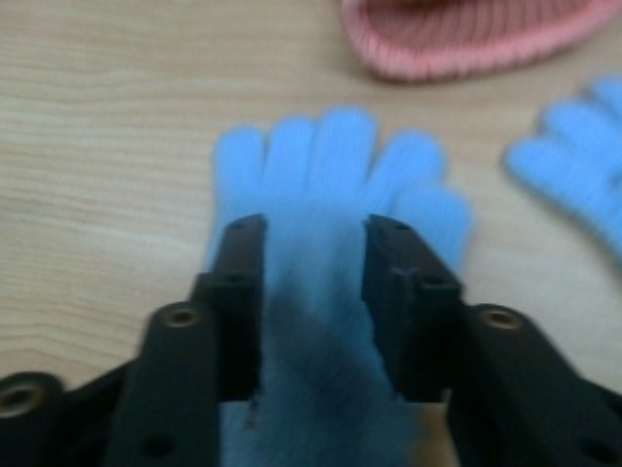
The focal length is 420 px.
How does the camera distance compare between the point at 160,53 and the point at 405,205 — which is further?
the point at 160,53

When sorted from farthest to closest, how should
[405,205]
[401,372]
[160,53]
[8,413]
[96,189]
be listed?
[160,53] > [96,189] > [405,205] > [401,372] > [8,413]

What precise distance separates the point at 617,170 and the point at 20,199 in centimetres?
19.8

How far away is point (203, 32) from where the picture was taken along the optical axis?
0.620 ft

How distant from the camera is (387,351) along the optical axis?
0.264ft

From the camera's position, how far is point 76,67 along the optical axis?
0.183m

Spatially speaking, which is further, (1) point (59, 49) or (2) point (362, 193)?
(1) point (59, 49)

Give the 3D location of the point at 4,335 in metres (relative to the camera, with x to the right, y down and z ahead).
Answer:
(-0.095, 0.032, 0.123)

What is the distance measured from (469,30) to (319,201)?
0.292ft

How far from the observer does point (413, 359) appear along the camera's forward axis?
7.5 centimetres

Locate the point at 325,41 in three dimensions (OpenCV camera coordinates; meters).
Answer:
(0.006, -0.081, 0.180)

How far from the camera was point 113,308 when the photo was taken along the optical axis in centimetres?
12.6

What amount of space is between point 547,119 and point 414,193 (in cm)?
7.0

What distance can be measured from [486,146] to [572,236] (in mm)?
39

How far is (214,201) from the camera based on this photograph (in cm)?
14.1

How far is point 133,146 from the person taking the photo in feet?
0.517

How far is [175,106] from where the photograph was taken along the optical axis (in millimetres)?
167

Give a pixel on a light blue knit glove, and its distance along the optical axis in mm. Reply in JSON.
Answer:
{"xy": [339, 158], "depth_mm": 125}
